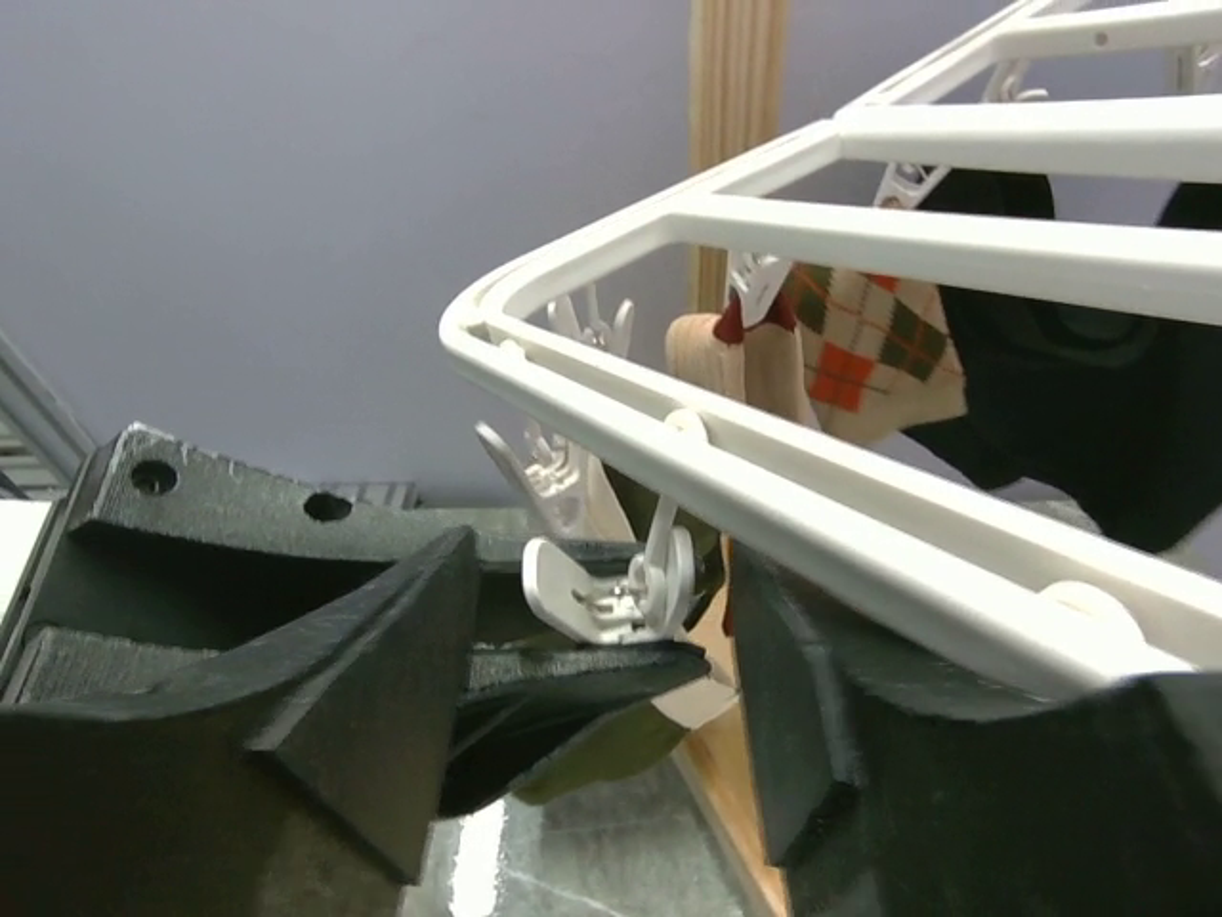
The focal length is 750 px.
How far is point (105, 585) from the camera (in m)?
0.143
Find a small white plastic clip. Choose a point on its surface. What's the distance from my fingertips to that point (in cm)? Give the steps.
Where the fingertips would meet: at (599, 547), depth ~ 14.9 cm
Small white plastic clip: at (642, 606), depth ~ 15.7 cm
Ahead = object depth - fingertip depth = 15.7 - 14.9 = 0.8 cm
Right of the fingertips ~ 0.9 cm
Down from the fingertips ~ 1.3 cm
Distance = sqrt(ahead**2 + right**2 + down**2) = sqrt(0.8**2 + 0.9**2 + 1.3**2) = 1.8 cm
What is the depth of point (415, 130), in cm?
48.3
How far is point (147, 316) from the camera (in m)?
0.609
